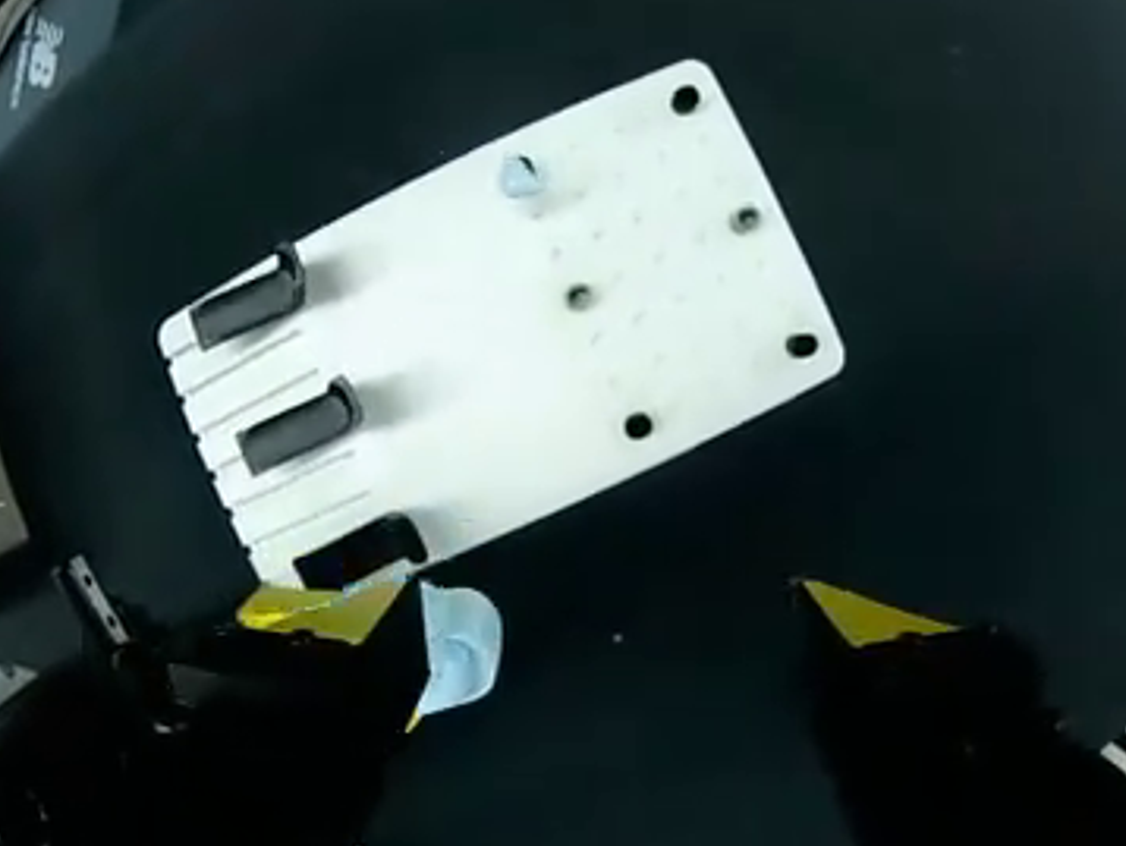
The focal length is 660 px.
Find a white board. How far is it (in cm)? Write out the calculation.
Position in the image: (501, 382)
Edge pixels: (422, 181), (571, 504)
Size in pixels = √((571 - 422)² + (504 - 181)²) = 356 px
Actual size ≈ 15.9 cm
Depth = focal length · actual size / size in pixels = 660 · 15.9 / 356 = 29.5 cm
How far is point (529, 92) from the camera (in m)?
0.294
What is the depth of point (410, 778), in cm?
29.1
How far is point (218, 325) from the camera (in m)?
0.256
